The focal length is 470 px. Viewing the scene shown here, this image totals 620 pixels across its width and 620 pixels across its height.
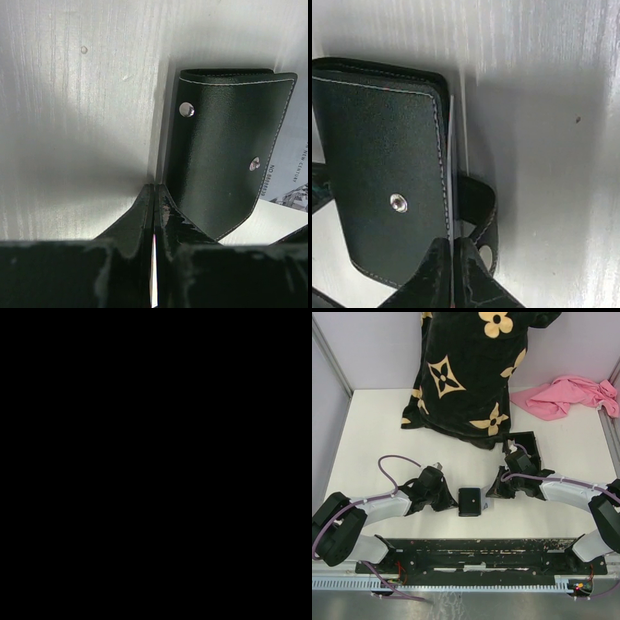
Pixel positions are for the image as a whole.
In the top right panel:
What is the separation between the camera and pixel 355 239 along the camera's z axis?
8.83 inches

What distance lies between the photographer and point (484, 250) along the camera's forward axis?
0.593 ft

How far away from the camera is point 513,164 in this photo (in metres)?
0.171

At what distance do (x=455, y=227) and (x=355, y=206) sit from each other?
0.055 m

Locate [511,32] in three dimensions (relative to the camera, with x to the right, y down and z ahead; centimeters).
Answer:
(1.4, -3.8, 15.0)

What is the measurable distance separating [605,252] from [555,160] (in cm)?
3.7

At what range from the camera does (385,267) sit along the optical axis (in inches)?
8.68

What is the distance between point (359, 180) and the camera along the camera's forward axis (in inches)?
7.97

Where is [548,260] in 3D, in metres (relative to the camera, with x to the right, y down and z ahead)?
(0.032, 0.041, 0.180)

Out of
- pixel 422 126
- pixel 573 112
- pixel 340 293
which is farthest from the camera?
pixel 340 293

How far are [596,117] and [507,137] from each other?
35 mm

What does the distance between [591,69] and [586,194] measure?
4.2 cm

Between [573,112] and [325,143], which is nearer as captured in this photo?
[573,112]

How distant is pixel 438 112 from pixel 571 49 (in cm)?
4.9

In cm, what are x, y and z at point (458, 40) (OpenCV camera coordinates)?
(-0.2, -3.8, 16.5)

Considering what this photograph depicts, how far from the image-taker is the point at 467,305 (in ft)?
0.289

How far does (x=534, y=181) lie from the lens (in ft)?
0.553

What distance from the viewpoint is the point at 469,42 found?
0.162 meters

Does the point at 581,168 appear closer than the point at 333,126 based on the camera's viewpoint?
Yes

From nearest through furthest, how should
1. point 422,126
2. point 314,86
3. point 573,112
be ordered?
point 573,112 → point 422,126 → point 314,86

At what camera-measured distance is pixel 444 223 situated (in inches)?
7.20

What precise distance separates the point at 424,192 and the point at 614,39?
88mm

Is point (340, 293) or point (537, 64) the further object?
point (340, 293)
